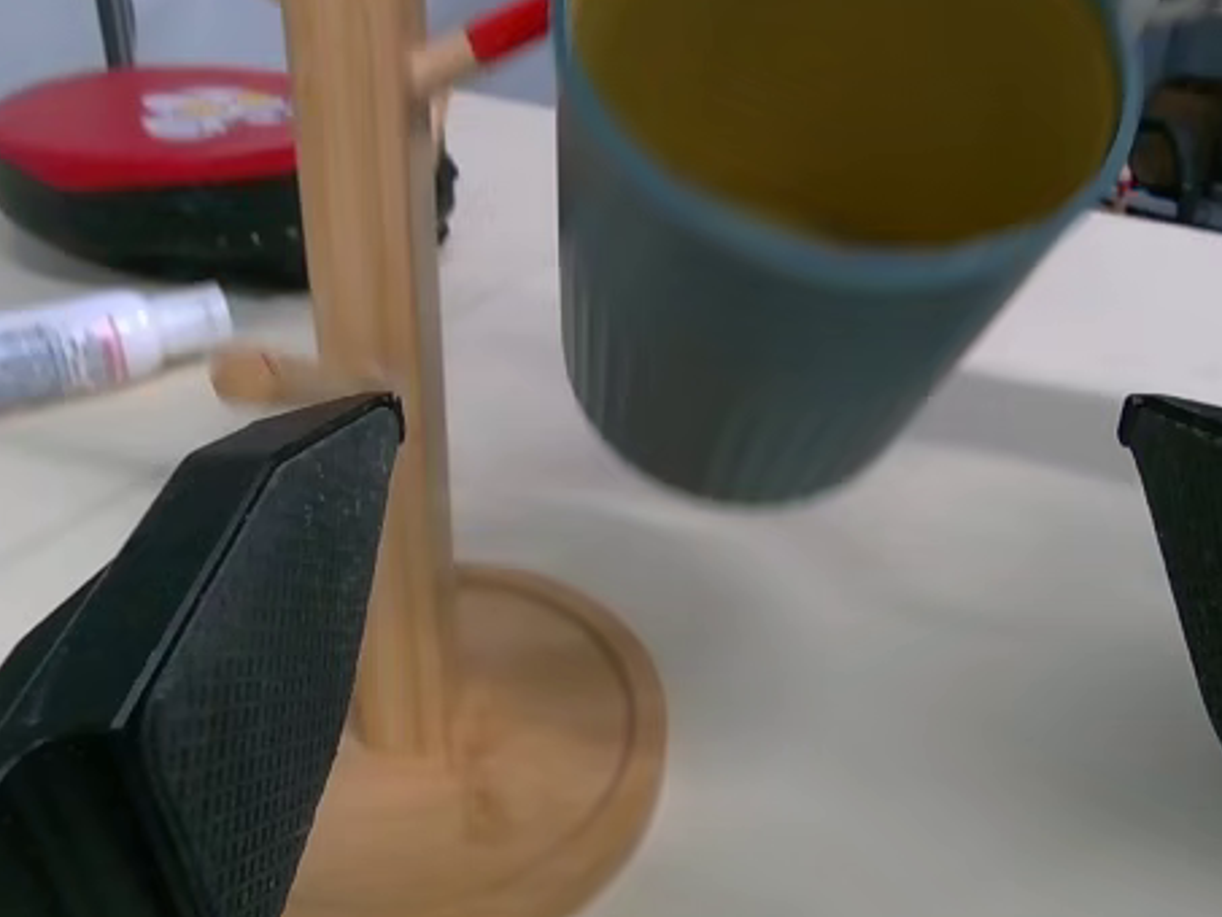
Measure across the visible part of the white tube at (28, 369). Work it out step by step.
Real span ~ 3.7 cm
Edges: (17, 310), (36, 405)
Apparent span = sqrt((36 - 17)**2 + (405 - 310)**2) = 97 px
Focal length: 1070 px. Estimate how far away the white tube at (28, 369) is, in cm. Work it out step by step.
Distance = focal length * real span / apparent span = 1070 * 3.7 / 97 = 40.8 cm
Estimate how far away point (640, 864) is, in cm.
24.9
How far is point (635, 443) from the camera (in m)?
0.23
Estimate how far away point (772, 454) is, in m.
0.20
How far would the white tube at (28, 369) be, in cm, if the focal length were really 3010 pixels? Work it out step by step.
Distance = focal length * real span / apparent span = 3010 * 3.7 / 97 = 114.8 cm
